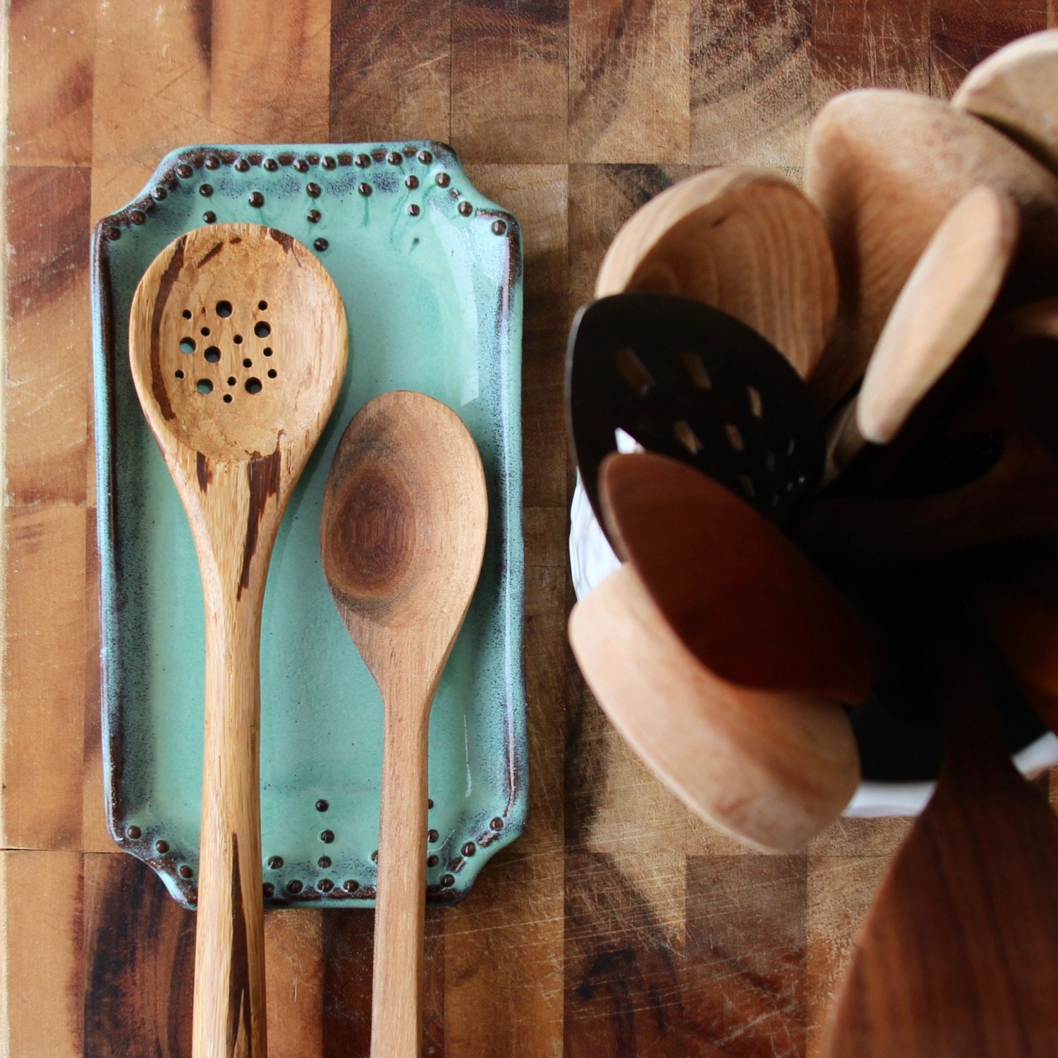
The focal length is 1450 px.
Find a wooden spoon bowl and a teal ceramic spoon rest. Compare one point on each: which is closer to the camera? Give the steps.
Wooden spoon bowl: at (713, 724), depth ~ 29.4 cm
Teal ceramic spoon rest: at (309, 661), depth ~ 44.1 cm
Comparison: 29.4 < 44.1
Closer to the camera: wooden spoon bowl
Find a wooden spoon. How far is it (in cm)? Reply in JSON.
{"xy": [237, 535], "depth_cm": 42.5}
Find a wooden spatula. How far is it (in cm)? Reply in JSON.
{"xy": [733, 582], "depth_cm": 29.1}
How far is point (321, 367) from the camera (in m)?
0.430
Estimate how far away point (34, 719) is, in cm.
45.4
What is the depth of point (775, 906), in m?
0.449
